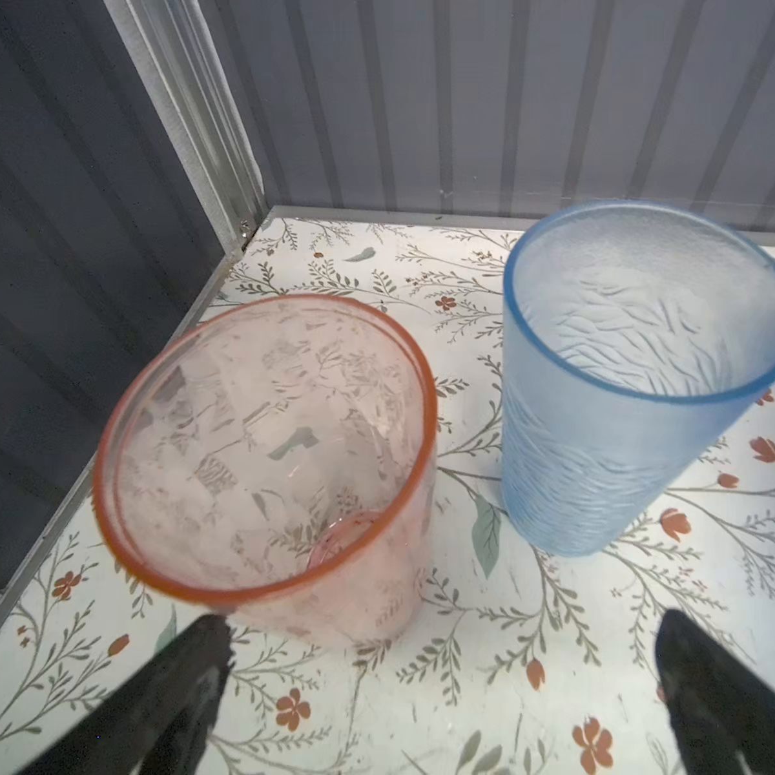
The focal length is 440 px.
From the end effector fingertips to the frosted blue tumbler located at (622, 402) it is seven centimetres.
